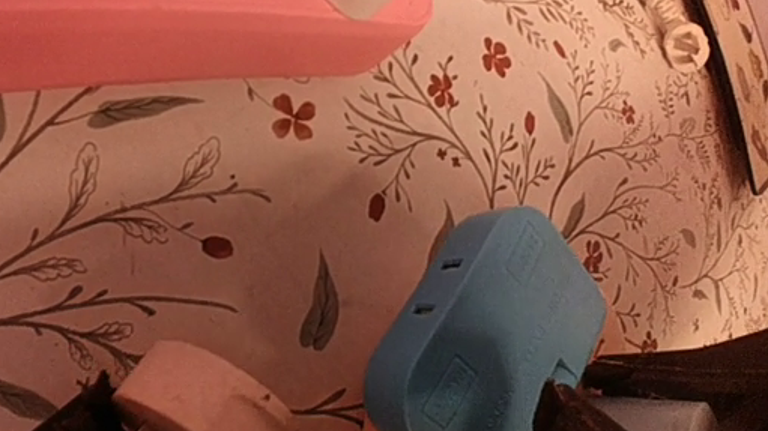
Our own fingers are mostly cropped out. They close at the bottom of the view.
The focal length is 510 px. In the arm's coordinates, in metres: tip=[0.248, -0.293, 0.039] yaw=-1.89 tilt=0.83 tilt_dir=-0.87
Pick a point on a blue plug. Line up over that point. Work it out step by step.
Blue plug: pixel (504, 317)
Where the gripper would land: (263, 388)
Error right in the picture ≈ 0.039 m
Error up in the picture ≈ 0.019 m
Picture right, in the arm's axes = (cos(yaw), sin(yaw)) = (cos(-1.89), sin(-1.89)) = (-0.314, -0.949)
Picture up, in the arm's axes = (-sin(yaw), cos(yaw)) = (0.949, -0.314)
Move = error right × picture right + error up × picture up = 0.039 × (-0.314, -0.949) + 0.019 × (0.949, -0.314) = (0.006, -0.043) m
New position = tip + move = (0.248, -0.293) + (0.006, -0.043) = (0.254, -0.336) m
Length of the move = √(0.006² + (-0.043)²) = 0.043 m
Lined up before the move (within 0.02 m)? 0.043 ≥ 0.02, so no
